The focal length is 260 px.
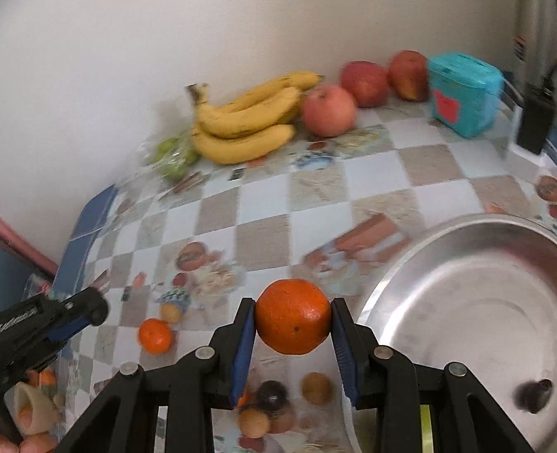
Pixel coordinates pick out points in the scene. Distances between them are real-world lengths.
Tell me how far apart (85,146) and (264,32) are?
0.524 metres

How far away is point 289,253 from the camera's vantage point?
0.249m

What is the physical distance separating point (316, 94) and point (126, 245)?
1.249ft

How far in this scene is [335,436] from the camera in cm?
14.0

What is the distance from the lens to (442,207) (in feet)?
0.677

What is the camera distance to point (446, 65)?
7.69 inches

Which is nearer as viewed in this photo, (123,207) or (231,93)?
(231,93)

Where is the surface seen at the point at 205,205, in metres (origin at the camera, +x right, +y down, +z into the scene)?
(-0.102, -0.030, 0.344)

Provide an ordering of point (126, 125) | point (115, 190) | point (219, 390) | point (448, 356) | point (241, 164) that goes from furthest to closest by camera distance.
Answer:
point (115, 190), point (126, 125), point (241, 164), point (448, 356), point (219, 390)

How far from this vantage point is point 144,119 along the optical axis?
45.8 cm

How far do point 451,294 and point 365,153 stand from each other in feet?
0.611

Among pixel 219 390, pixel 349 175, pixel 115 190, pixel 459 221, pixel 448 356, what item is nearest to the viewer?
pixel 219 390

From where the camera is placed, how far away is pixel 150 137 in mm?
485

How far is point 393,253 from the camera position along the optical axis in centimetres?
20.5

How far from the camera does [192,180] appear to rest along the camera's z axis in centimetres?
39.8

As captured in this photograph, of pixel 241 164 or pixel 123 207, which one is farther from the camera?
pixel 123 207

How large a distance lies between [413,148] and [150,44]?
467mm

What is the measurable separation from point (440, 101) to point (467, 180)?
110mm

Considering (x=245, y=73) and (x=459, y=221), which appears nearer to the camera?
(x=459, y=221)

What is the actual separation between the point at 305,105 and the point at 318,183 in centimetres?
11.1

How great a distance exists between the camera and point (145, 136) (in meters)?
0.491

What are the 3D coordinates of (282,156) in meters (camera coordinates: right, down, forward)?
(0.005, -0.096, 0.337)

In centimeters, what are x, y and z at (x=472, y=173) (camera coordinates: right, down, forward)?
(20.6, -6.1, 21.0)
